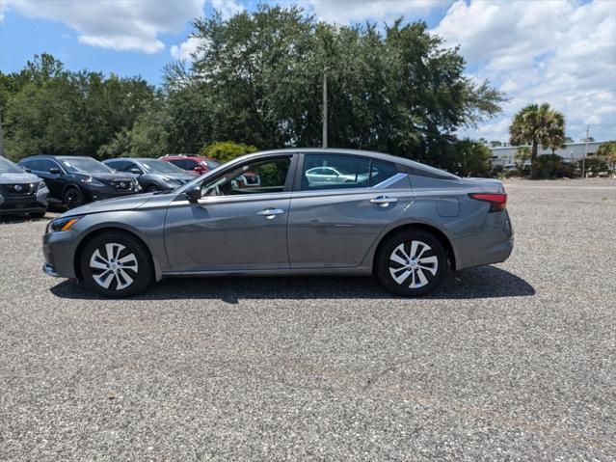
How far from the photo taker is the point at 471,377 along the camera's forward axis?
3.04 metres

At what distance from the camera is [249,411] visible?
267cm

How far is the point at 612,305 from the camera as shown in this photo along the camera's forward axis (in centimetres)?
442

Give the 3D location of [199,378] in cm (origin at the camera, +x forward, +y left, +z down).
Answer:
(306, 73, 99)

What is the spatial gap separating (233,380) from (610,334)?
305 centimetres

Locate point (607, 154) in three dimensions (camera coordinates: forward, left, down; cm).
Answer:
(4800, -3170, -805)

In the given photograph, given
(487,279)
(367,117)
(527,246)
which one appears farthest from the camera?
(367,117)

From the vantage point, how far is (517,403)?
2723mm

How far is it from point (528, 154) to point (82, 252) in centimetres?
4499

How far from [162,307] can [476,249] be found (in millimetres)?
3248

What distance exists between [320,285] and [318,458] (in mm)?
2934

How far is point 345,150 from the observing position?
4.90 metres

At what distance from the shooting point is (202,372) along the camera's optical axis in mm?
3143

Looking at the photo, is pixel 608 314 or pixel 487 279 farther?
pixel 487 279

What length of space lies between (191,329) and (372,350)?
1.57 m

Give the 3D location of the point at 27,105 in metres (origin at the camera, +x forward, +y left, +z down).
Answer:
(47.75, 29.51, -13.18)

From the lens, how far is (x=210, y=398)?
9.20ft

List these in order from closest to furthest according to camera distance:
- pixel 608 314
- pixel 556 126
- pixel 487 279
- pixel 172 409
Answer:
pixel 172 409 < pixel 608 314 < pixel 487 279 < pixel 556 126

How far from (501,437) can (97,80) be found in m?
59.1

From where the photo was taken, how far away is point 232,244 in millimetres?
4633

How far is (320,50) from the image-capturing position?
90.7 feet

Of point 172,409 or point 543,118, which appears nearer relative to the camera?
point 172,409

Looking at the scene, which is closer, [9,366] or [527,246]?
[9,366]
